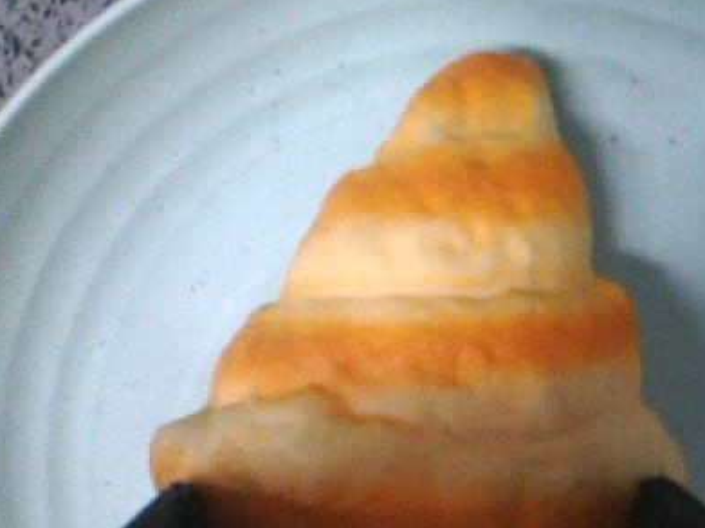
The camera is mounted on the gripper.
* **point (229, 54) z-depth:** 0.147 meters
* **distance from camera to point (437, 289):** 0.117 meters
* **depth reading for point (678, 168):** 0.142 meters
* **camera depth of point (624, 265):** 0.146 meters
